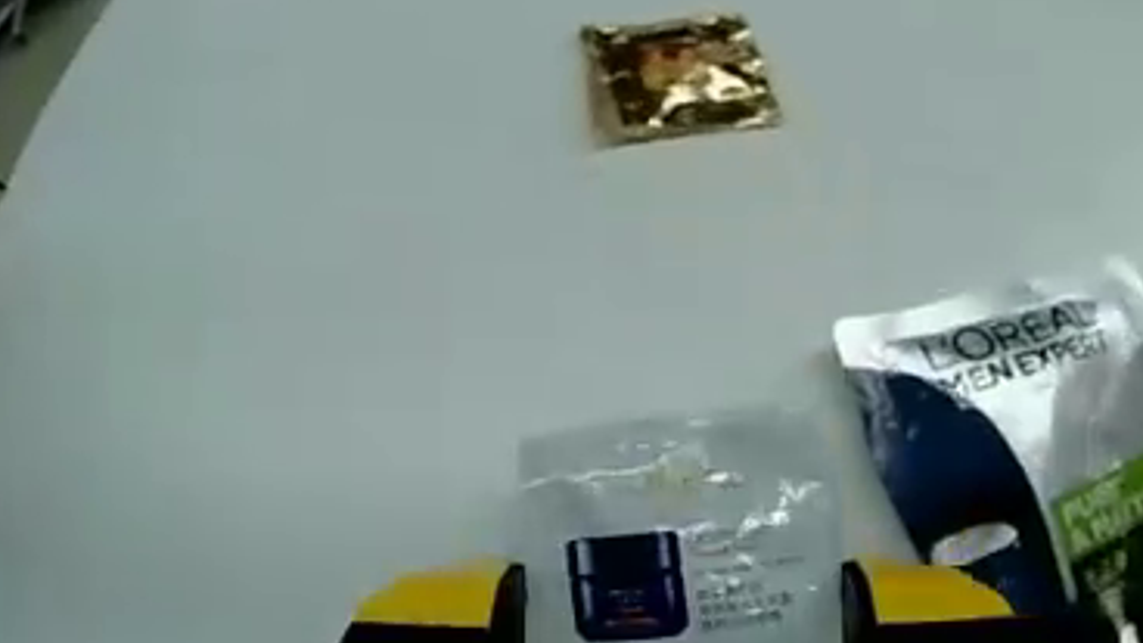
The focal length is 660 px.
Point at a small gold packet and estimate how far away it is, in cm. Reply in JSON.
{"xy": [672, 79], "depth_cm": 22.3}
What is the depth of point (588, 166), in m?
0.20
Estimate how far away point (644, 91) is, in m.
0.22
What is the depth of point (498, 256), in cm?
18.5
